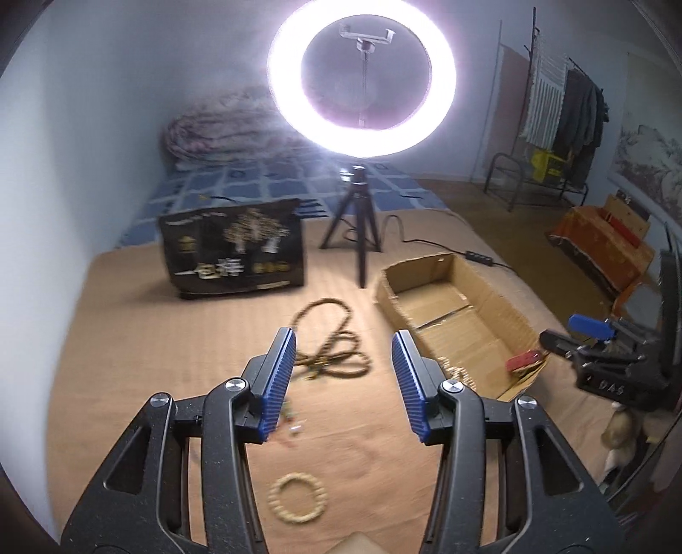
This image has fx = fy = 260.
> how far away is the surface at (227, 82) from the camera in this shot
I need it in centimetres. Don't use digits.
One hundred two centimetres.
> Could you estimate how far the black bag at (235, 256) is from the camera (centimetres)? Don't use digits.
Thirty-nine centimetres.
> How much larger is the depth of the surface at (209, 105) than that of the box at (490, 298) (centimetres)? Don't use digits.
Forty-one centimetres.
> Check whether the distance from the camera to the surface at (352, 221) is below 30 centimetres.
No.
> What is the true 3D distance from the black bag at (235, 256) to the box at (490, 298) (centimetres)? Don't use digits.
Forty-two centimetres.
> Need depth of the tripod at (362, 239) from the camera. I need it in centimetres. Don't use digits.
Forty-four centimetres.
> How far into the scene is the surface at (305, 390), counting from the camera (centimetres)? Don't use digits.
Thirty centimetres.
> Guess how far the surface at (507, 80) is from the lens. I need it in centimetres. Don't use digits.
One hundred forty-five centimetres.
